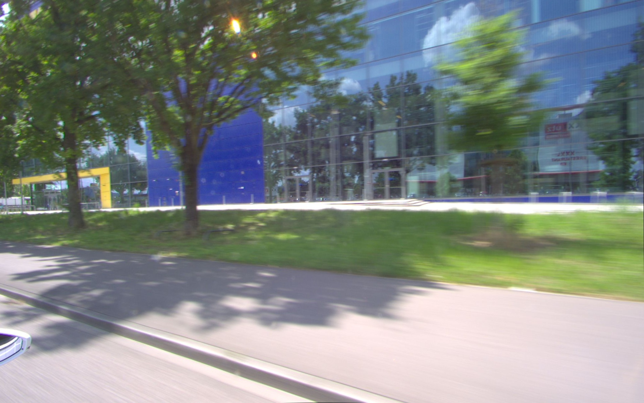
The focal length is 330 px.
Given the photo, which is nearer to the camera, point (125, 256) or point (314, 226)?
point (125, 256)

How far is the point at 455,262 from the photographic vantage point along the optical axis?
5.65 metres

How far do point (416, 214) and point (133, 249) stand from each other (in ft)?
29.2

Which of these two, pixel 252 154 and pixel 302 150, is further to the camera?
pixel 302 150

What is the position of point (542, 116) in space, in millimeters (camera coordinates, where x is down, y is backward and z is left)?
(-1832, -6875, -4603)

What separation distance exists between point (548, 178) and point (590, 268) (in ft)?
58.8

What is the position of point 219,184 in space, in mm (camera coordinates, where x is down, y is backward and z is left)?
(-2239, -33126, 10309)

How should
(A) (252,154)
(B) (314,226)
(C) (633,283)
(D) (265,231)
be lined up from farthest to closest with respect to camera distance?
(A) (252,154) → (D) (265,231) → (B) (314,226) → (C) (633,283)

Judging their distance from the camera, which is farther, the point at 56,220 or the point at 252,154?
the point at 252,154

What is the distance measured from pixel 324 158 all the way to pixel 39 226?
27280 millimetres

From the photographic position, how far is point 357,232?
8.80 metres

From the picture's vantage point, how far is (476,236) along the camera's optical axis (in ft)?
26.4

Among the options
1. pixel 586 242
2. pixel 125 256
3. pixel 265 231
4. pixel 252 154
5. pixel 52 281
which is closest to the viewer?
pixel 52 281

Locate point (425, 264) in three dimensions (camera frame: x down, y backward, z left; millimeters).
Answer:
(975, -5873, -1841)

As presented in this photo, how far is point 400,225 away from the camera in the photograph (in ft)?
34.4

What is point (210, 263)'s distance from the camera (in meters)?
7.32

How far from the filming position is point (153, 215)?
18.8 meters

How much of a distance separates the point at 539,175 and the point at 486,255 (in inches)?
712

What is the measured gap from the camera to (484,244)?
732 cm

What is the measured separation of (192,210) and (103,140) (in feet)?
43.3

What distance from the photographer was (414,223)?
1068 cm

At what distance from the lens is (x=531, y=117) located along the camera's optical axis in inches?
273

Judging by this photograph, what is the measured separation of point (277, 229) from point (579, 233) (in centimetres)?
870
